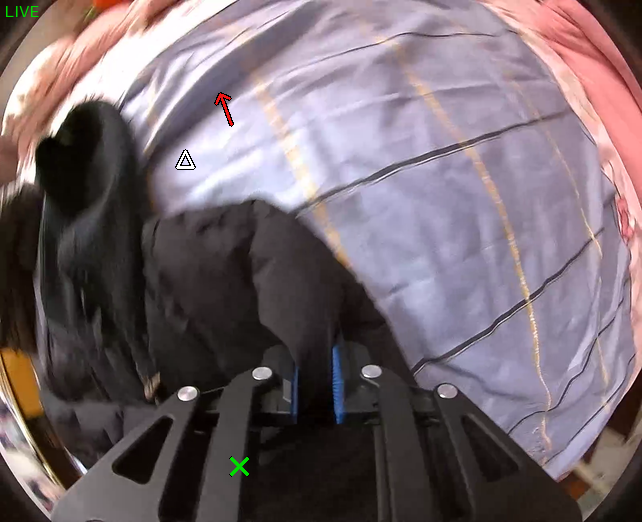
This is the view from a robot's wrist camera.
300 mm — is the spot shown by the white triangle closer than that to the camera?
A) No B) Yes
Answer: B) Yes
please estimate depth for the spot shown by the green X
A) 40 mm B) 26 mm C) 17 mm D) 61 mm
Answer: A) 40 mm
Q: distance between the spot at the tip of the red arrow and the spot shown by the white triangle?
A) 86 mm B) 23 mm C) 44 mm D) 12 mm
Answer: A) 86 mm
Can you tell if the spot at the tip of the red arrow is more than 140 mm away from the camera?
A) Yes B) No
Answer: A) Yes
